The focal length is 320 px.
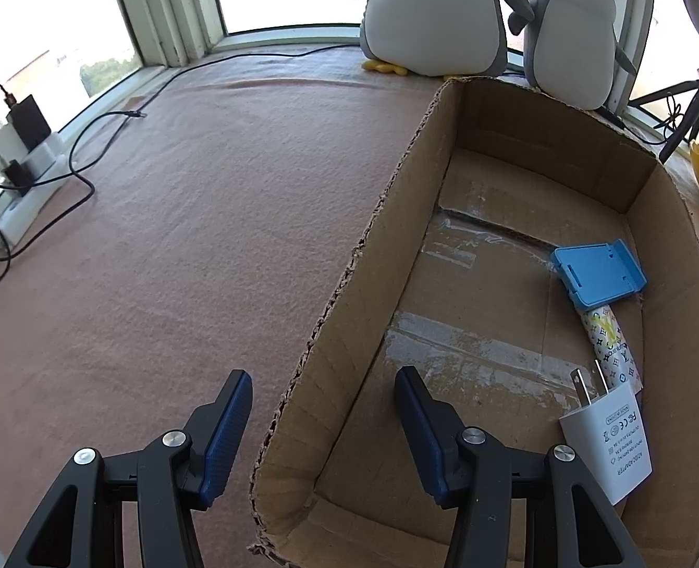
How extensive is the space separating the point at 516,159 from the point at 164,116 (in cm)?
36.4

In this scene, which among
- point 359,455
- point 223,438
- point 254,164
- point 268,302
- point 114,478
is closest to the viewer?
point 114,478

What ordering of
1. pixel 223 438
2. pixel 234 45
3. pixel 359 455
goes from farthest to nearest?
pixel 234 45 → pixel 359 455 → pixel 223 438

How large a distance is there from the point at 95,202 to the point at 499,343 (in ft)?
1.057

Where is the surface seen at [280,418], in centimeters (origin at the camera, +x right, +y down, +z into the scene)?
(-1.5, 3.0, 6.5)

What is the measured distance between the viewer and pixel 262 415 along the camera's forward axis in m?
0.124

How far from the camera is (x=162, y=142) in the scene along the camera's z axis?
25.4 cm

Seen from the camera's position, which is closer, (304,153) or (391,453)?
(391,453)

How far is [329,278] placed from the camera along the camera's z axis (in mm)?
161

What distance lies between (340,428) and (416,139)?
0.120 metres

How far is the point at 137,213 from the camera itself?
0.648 feet

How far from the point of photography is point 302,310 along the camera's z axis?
152 millimetres

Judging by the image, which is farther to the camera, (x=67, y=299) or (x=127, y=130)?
(x=127, y=130)

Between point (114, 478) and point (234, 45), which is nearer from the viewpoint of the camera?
point (114, 478)

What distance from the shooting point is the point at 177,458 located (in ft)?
0.216

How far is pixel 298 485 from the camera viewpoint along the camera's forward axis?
85 millimetres

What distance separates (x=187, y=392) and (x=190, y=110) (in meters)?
0.311

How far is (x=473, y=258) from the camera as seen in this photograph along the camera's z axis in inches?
6.35

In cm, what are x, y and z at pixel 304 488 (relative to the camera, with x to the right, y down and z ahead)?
(-1.4, 6.9, 9.1)

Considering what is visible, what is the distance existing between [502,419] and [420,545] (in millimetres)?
61

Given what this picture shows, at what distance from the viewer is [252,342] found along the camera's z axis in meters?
0.143

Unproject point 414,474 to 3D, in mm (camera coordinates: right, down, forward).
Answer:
(26, 73, 106)

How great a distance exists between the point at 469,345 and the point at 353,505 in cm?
8.4
